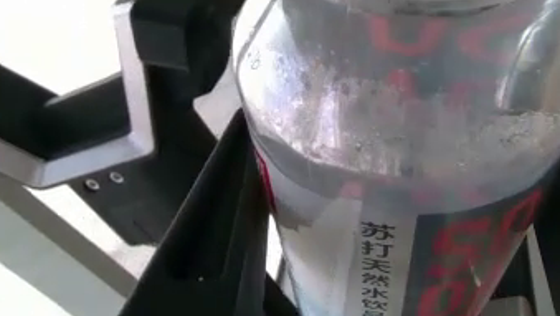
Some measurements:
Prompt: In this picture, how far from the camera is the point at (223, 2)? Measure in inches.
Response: 8.9 in

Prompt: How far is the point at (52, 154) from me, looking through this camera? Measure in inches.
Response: 13.0 in

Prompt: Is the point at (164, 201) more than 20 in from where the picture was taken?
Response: no

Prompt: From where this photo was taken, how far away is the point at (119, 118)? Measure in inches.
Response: 11.6 in

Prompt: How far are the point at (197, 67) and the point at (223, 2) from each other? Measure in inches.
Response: 1.1 in

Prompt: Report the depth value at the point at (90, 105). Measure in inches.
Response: 12.1 in

